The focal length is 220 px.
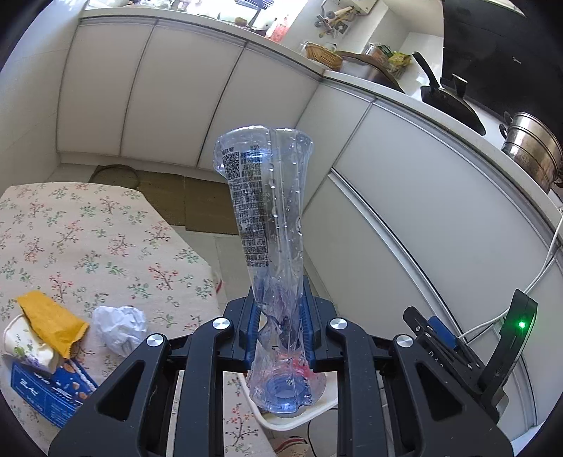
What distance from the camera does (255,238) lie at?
84 millimetres

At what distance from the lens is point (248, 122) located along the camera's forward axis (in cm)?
92.0

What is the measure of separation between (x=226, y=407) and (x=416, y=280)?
0.511 meters

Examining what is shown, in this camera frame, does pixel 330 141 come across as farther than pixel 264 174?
Yes

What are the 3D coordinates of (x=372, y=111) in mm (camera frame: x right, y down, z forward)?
(315, -409, 626)

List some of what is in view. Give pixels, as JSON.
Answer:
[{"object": "crushed clear plastic bottle", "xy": [269, 225]}]

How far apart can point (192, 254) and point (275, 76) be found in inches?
33.27

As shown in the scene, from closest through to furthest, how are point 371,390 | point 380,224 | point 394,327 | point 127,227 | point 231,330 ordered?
point 371,390 < point 231,330 < point 127,227 < point 394,327 < point 380,224

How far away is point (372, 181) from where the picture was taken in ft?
2.065

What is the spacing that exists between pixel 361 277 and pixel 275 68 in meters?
0.913

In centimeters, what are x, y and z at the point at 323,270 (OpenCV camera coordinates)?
(15.4, 14.8, 78.2)

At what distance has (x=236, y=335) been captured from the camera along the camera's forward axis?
7.4 cm

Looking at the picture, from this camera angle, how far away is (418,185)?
0.495 meters

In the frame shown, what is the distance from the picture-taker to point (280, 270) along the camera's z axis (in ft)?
0.287

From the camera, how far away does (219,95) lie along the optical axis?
0.780 m

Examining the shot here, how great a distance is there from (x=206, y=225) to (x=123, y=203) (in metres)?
0.481

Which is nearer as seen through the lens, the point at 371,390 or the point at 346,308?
the point at 371,390

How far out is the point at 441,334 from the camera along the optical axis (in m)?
0.190
